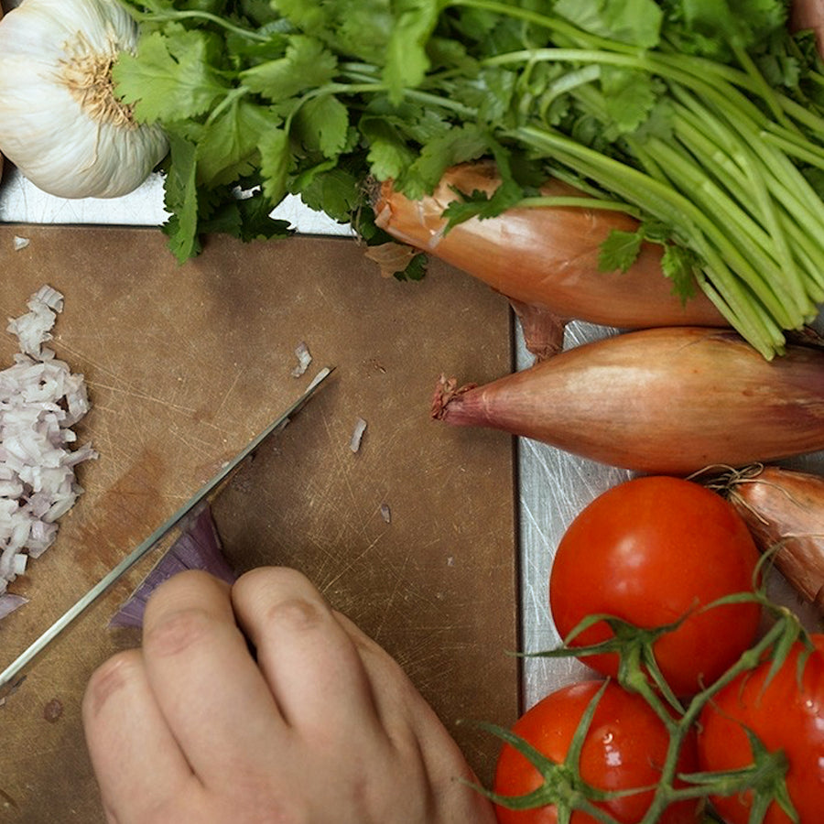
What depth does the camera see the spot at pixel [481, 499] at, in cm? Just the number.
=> 53.5
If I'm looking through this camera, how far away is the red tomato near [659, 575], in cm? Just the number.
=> 46.8
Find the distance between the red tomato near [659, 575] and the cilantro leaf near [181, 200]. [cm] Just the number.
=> 18.0
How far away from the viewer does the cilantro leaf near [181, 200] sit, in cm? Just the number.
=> 49.5
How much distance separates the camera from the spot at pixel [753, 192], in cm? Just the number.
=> 45.8
